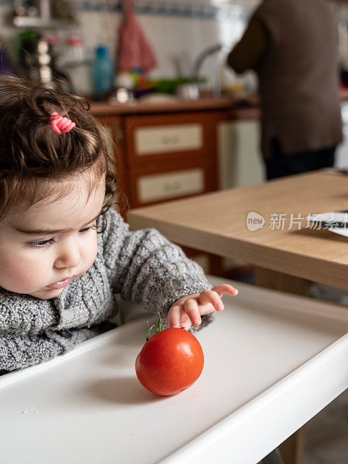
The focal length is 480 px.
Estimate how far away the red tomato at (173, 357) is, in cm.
51.3
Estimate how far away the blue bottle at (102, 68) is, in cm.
272.3
